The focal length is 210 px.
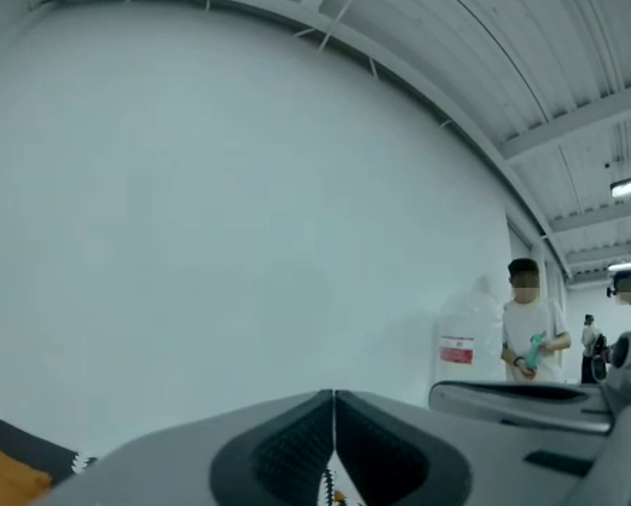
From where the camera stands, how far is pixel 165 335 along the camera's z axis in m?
0.471

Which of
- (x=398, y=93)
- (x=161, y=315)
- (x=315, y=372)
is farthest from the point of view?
(x=398, y=93)

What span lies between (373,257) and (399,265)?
0.448ft

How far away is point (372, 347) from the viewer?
0.691 m

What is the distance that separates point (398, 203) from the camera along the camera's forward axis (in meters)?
0.948

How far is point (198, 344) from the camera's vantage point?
19.50 inches

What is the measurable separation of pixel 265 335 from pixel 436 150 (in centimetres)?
151.6

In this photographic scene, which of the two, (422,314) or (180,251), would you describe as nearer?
(180,251)

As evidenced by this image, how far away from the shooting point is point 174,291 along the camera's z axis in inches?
20.13

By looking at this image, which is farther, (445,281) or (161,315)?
(445,281)

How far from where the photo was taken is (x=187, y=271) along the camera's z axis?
539 millimetres

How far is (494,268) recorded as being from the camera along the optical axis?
127.7 cm

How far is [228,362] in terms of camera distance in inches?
20.03

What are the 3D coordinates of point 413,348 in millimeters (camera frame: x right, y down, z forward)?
(400, 384, 762)

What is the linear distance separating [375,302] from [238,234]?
51.5 cm

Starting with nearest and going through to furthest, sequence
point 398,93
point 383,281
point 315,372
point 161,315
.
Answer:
point 161,315, point 315,372, point 383,281, point 398,93

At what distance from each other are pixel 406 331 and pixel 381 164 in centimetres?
76.6

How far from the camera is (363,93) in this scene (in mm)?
1113

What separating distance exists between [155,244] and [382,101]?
53.96 inches

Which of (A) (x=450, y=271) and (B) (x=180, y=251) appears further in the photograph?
(A) (x=450, y=271)

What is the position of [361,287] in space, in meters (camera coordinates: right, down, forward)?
(0.161, 0.120, 0.739)

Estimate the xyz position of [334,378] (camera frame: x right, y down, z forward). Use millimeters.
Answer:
(53, 396, 606)

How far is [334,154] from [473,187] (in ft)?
4.175
